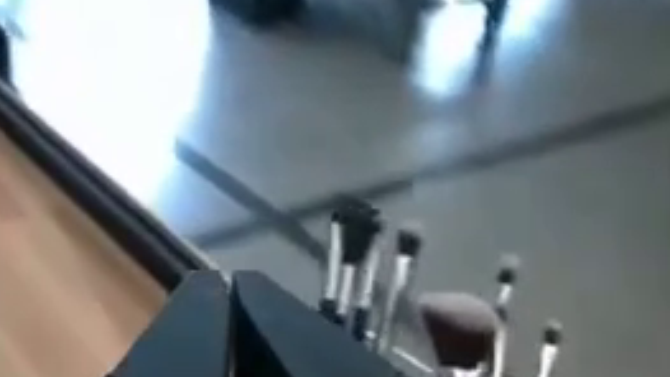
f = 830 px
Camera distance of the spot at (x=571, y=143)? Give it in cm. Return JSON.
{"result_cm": 300}
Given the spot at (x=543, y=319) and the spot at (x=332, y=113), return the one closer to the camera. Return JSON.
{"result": "spot at (x=543, y=319)"}
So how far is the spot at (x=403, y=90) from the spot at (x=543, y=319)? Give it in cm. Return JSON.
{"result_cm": 135}
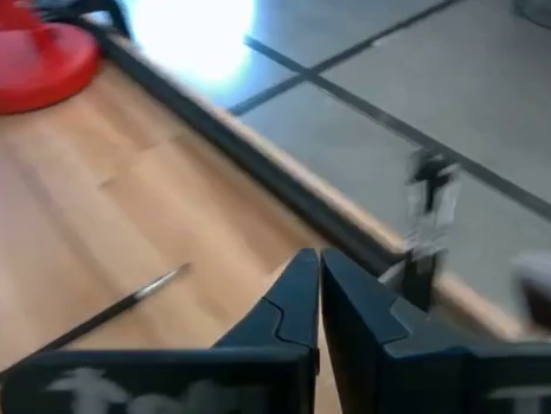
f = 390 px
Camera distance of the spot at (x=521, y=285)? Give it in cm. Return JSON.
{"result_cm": 14}
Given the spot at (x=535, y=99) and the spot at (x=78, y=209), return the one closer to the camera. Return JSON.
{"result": "spot at (x=78, y=209)"}
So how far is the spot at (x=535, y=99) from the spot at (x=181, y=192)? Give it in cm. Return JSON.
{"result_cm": 201}
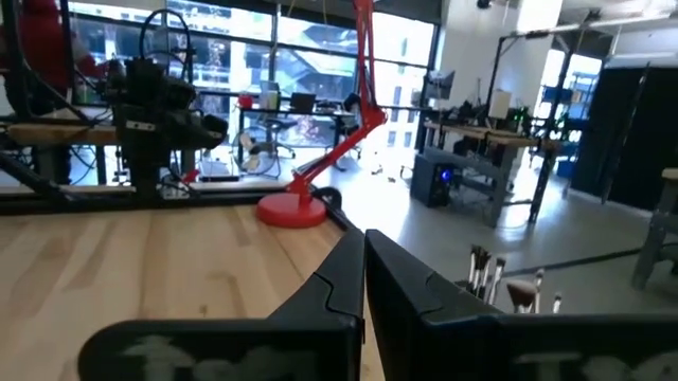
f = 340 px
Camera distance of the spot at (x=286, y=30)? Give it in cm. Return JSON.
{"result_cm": 484}
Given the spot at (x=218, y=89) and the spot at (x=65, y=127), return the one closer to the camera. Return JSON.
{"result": "spot at (x=65, y=127)"}
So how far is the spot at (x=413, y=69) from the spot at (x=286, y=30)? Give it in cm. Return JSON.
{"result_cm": 200}
